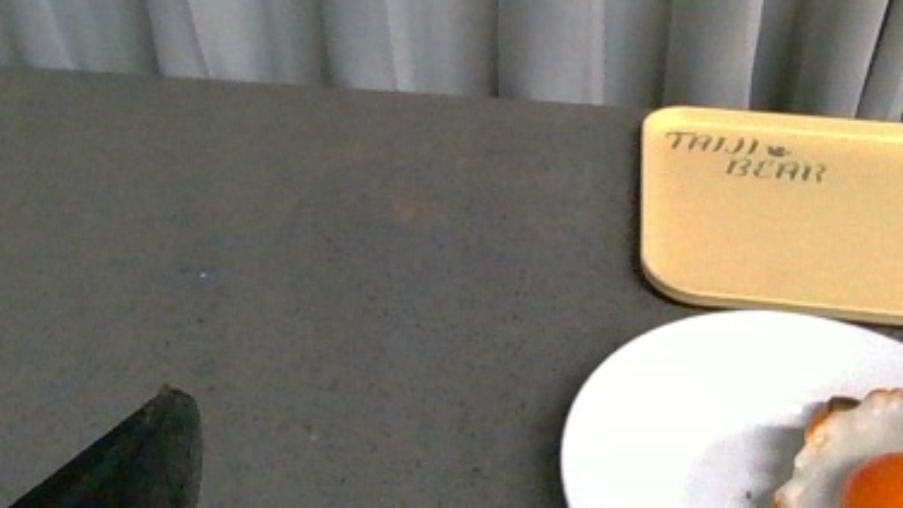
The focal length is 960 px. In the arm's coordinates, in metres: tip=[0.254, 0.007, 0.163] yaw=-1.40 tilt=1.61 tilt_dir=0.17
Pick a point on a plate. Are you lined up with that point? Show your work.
Plate: at (687, 453)
Where the gripper would land if it went straight down: below the image
Error right in the image ≈ 0.084 m
Error up in the image ≈ 0.244 m
Image right, in the arm's axes = (cos(yaw), sin(yaw)) = (cos(-1.40), sin(-1.40)) = (0.170, -0.985)
Image up, in the arm's axes = (-sin(yaw), cos(yaw)) = (0.985, 0.170)
Move = error right × image right + error up × image up = 0.084 × (0.170, -0.985) + 0.244 × (0.985, 0.170) = (0.255, -0.041) m
New position = tip + move = (0.254, 0.007) + (0.255, -0.041) = (0.509, -0.034) m
Length of the move = √(0.255² + (-0.041)²) = 0.258 m
Lined up (within 0.02 m)? 0.258 ≥ 0.02, so no
